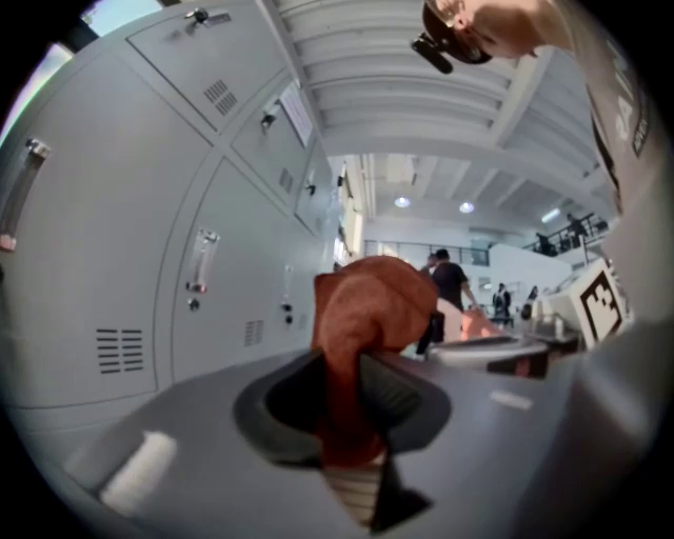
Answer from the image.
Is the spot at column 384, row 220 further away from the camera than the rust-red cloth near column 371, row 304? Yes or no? yes
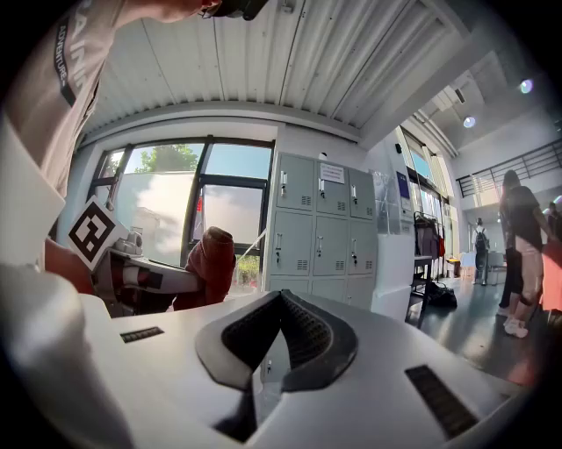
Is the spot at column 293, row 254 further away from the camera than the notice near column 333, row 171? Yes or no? no
